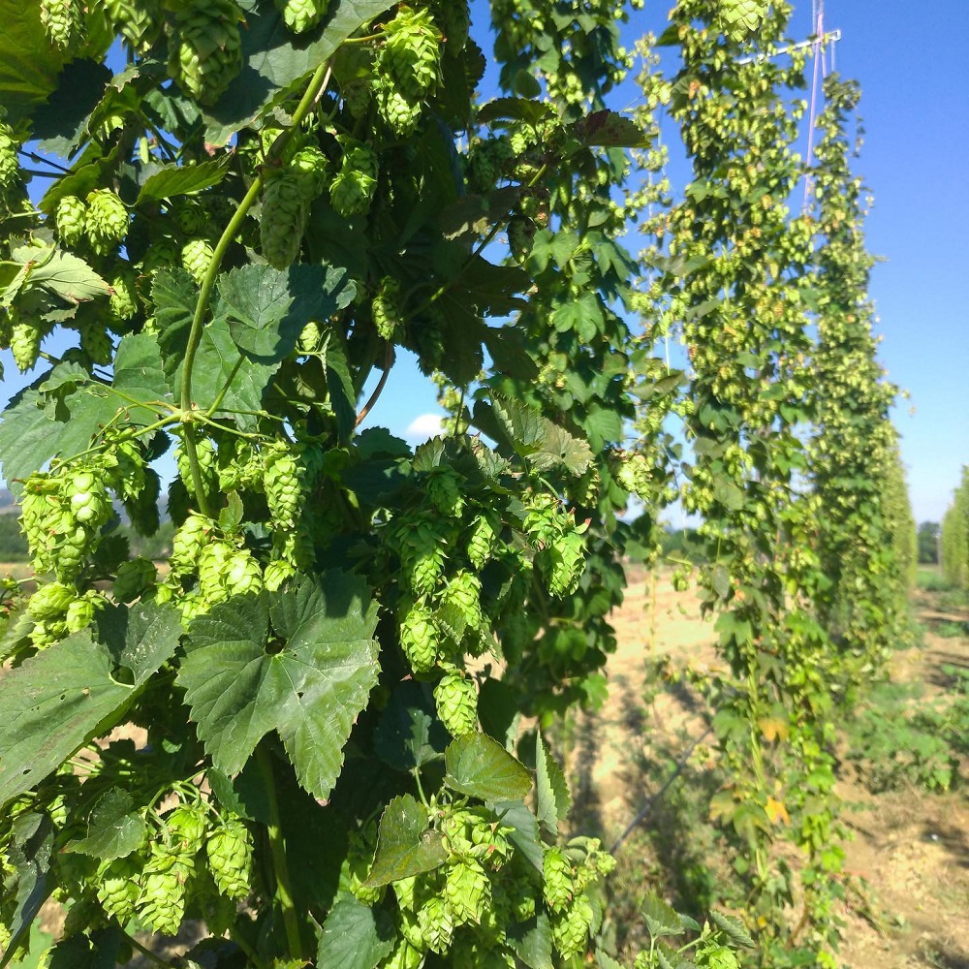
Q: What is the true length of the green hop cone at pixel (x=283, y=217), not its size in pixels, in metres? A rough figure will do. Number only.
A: 0.05
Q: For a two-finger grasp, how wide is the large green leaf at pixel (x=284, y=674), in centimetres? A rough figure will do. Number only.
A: 9
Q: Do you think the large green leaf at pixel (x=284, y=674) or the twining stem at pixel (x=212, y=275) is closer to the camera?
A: twining stem
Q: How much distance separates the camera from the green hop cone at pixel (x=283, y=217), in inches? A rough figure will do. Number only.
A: 16
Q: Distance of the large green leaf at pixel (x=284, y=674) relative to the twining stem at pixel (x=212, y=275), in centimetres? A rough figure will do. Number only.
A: 21
